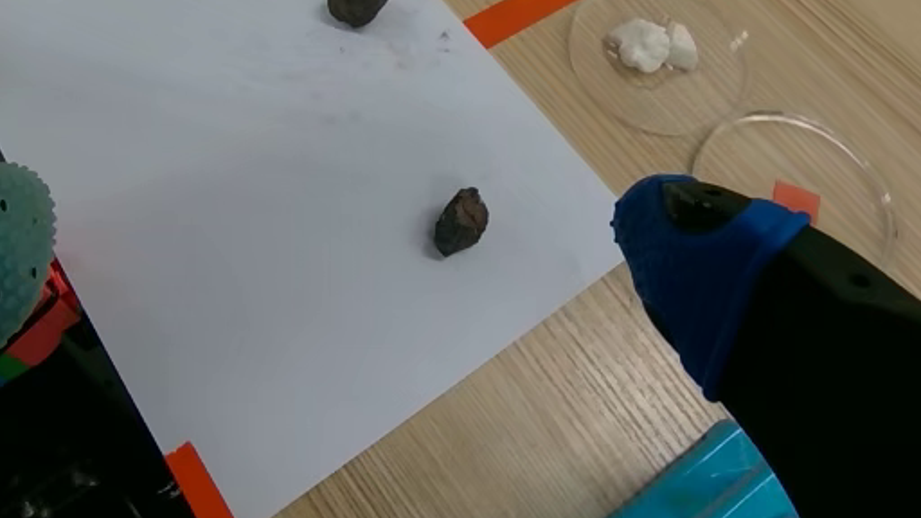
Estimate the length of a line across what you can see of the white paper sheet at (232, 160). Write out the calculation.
Physical size: about 20.6 cm
Endpoints: (65, 264), (459, 20)
Apparent size = sqrt((459 - 65)^2 + (264 - 20)^2) = 463 px
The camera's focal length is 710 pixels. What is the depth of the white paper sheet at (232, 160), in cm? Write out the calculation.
Distance from the camera = focal length * physical size / apparent size = 710 * 20.6 / 463 = 31.6 cm
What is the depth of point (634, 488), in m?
0.257
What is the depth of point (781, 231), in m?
0.085
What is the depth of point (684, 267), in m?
0.097
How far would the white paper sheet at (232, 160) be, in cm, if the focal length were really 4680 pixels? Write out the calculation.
Distance from the camera = focal length * physical size / apparent size = 4680 * 20.6 / 463 = 208.2 cm
